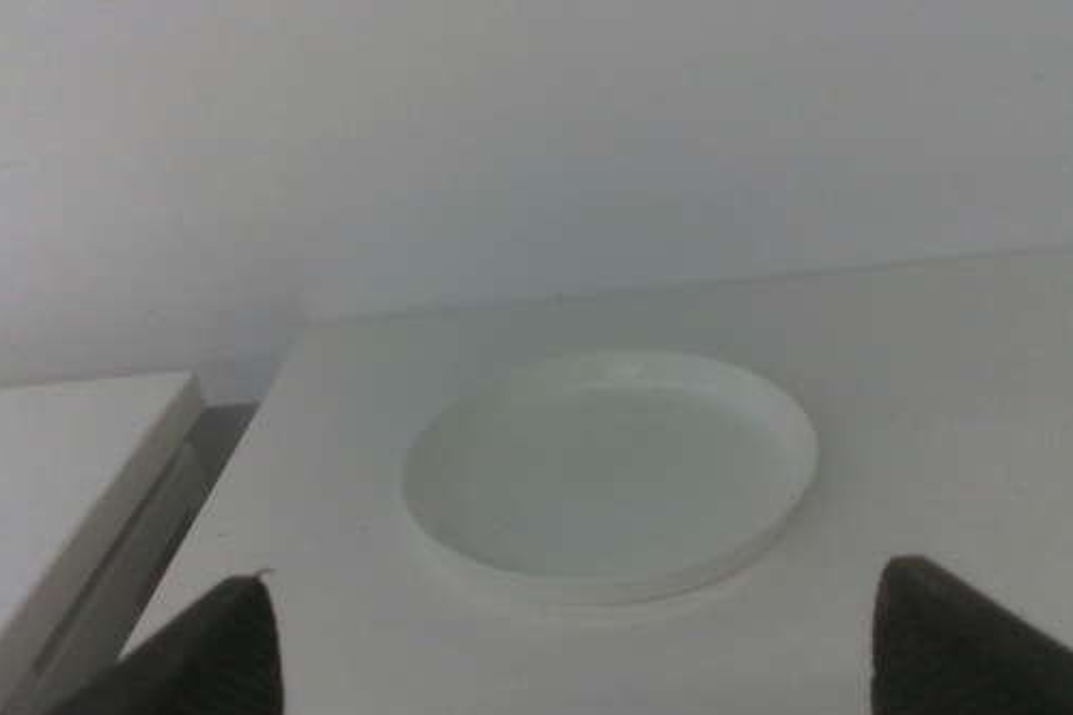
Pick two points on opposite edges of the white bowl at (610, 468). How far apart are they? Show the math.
Physical size ≈ 18.0 cm
Edges: (401, 477), (813, 477)
Size in the image = 813 - 401 = 412 px
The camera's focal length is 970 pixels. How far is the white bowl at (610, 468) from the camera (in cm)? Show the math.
Depth = focal length * physical size / size in the image = 970 * 18.0 / 412 = 42.4 cm
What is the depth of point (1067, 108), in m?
0.56
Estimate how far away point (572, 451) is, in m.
0.47
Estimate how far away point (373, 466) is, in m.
0.48
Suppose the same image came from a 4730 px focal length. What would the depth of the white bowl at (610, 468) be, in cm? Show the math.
Depth = focal length * physical size / size in the image = 4730 * 18.0 / 412 = 206.7 cm
